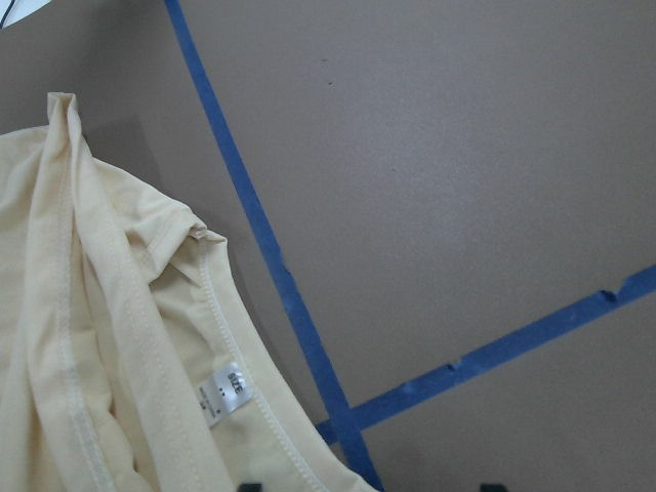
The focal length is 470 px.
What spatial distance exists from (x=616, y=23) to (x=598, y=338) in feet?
0.62

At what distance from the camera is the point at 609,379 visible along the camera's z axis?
0.19m

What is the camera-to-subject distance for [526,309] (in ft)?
0.69

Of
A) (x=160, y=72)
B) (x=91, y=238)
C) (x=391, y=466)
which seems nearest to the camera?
(x=391, y=466)

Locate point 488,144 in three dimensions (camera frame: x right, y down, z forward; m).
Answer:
(0.085, -0.054, 0.253)

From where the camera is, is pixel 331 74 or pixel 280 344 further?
pixel 331 74

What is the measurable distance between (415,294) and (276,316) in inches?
2.71

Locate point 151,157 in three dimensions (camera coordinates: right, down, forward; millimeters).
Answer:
(-113, -55, 300)

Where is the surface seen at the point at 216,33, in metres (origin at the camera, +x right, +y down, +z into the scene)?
(-0.080, -0.151, 0.338)

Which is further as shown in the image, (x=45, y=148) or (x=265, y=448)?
(x=45, y=148)

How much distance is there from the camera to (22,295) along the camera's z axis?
0.28 metres

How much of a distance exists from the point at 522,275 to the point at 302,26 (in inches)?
8.74

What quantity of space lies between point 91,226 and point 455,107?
0.21m

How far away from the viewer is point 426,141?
26.2 cm

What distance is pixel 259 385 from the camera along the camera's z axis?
0.22 m

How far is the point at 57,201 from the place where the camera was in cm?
27.4

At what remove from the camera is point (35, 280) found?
0.832ft

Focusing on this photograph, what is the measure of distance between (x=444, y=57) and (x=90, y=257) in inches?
9.20

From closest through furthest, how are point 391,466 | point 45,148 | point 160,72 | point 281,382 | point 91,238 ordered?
1. point 391,466
2. point 281,382
3. point 91,238
4. point 45,148
5. point 160,72

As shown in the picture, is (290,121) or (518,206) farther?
(290,121)

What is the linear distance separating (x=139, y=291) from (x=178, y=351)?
0.04 m

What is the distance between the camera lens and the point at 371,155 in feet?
0.87

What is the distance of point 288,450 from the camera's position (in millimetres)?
202
